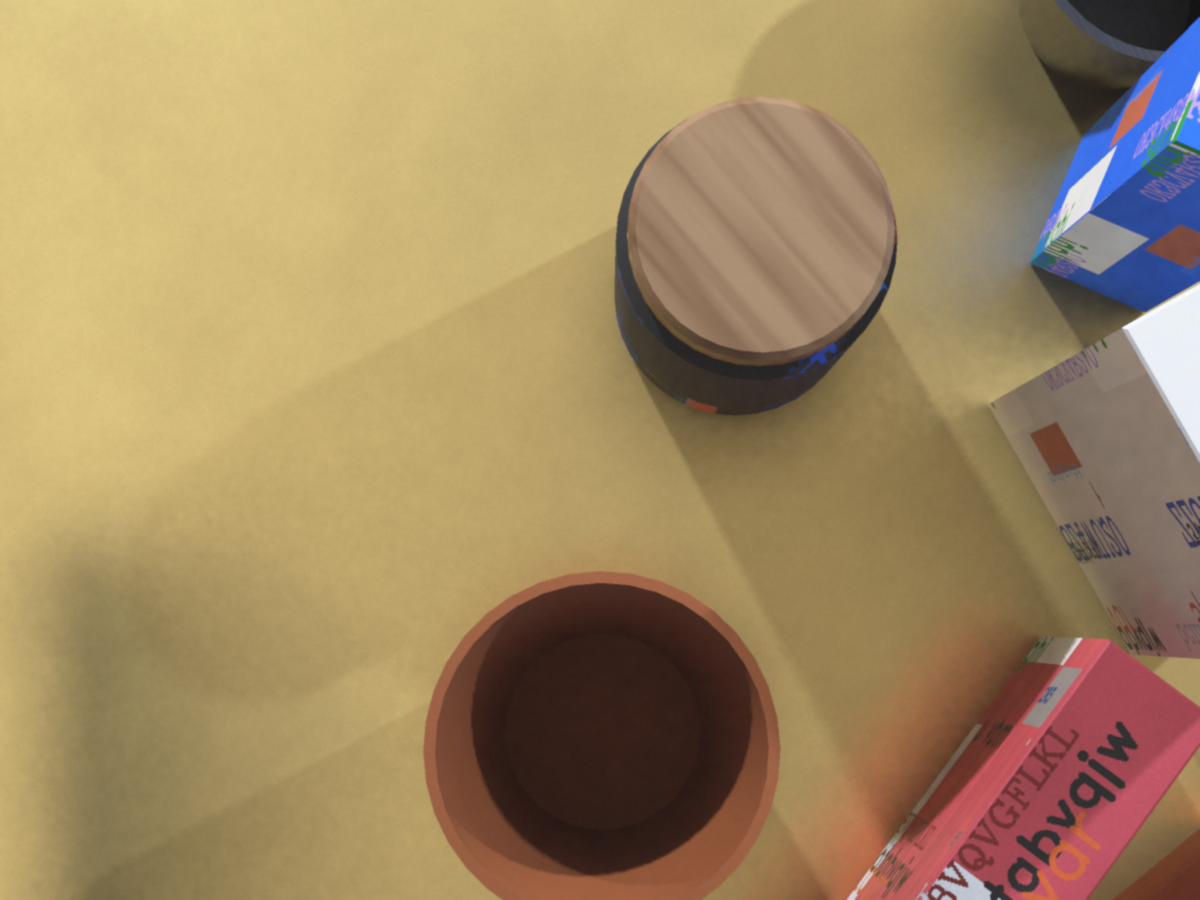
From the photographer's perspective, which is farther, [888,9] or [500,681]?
[888,9]

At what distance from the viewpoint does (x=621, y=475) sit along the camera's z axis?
2.361 feet

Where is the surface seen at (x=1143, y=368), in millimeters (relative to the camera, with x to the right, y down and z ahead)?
(122, -18, 533)

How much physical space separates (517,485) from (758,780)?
14.3 cm

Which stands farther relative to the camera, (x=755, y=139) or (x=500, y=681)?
(x=500, y=681)

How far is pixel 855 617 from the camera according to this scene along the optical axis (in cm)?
71.6

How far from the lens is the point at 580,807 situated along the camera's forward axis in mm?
709

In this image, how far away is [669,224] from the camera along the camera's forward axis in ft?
1.944

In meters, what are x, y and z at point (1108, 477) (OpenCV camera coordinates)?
(0.133, 0.007, 0.621)

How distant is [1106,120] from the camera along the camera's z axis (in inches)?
26.90

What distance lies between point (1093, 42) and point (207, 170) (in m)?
0.268

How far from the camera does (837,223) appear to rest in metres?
0.592

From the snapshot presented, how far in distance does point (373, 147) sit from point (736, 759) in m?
0.221

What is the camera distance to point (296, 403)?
72.2 centimetres

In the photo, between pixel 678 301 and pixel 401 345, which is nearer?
pixel 678 301

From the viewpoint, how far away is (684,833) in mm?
665

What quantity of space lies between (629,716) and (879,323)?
14.1 centimetres

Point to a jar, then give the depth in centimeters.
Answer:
(751, 254), 59.2 centimeters
